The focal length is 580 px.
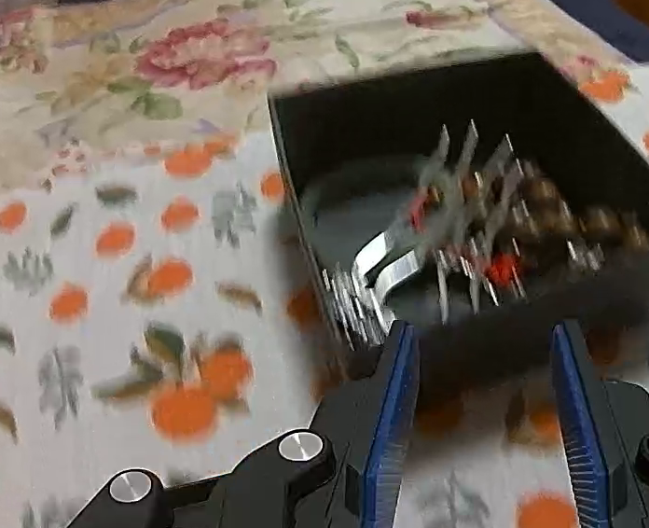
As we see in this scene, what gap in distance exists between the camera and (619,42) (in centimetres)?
89.5

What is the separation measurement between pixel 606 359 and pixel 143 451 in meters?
0.18

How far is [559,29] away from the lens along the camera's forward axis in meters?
0.94

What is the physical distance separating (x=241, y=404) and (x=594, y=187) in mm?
167

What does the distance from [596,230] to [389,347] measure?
0.416 feet

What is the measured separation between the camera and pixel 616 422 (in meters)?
0.08

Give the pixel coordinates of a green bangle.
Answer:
(340,204)

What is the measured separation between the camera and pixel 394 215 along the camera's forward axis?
0.26 m

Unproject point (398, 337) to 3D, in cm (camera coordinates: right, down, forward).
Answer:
(1.4, 1.4, 11.2)

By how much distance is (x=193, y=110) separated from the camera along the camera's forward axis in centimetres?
85.9

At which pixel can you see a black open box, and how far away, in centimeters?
[415,120], 25.5 centimeters

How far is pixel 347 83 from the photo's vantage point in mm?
237

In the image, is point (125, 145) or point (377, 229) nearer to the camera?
point (377, 229)

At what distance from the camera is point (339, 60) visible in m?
0.92

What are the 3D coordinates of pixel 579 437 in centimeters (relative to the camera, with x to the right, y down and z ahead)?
(3.8, 2.8, 8.1)

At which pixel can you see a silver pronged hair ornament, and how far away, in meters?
(396, 260), 0.220 meters

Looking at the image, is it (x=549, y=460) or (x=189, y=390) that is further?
(x=189, y=390)

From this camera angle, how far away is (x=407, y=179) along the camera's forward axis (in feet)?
0.88

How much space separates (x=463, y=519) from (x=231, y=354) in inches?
4.15
